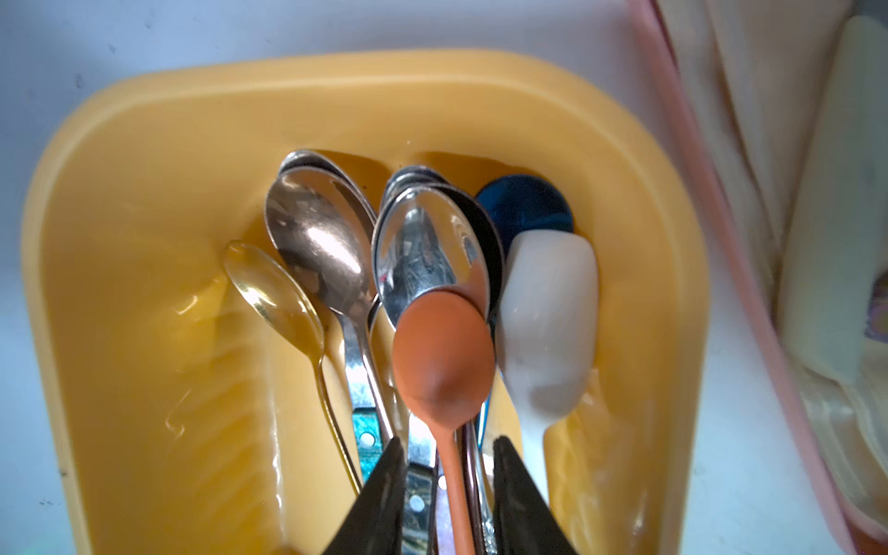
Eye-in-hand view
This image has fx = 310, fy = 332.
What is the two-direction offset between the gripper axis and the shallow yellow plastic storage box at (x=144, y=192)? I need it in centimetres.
left: 8.4cm, up: 6.8cm
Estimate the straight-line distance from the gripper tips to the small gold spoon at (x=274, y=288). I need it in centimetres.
approx. 7.9cm
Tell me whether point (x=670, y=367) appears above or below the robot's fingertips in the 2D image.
above
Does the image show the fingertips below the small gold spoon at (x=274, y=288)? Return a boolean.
true
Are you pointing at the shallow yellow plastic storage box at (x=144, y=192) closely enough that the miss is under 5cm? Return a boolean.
false
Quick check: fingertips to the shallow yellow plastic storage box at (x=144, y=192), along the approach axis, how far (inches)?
approx. 1.0in
